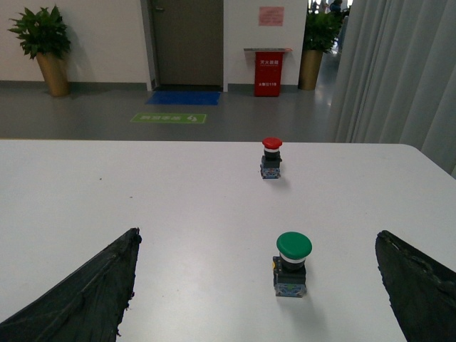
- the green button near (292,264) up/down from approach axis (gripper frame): down: 163 mm
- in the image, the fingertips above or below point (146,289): above
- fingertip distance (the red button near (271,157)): 449 mm
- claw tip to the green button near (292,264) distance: 221 mm
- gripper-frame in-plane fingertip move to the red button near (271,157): right: 71 mm, then down: 173 mm
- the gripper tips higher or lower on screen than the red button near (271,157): lower
